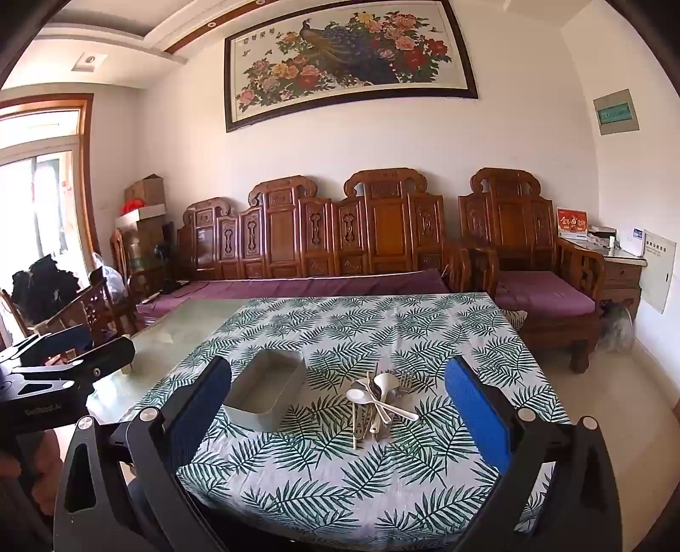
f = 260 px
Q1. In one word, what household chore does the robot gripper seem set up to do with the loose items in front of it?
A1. Tidying

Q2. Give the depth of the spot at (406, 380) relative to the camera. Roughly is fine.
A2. 0.5 m

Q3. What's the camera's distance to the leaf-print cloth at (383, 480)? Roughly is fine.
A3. 0.3 m

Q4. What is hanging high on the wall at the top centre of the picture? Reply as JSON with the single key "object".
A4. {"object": "framed peacock and flower picture"}

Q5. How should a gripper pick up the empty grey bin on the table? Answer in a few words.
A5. Pinch one side wall by its rim

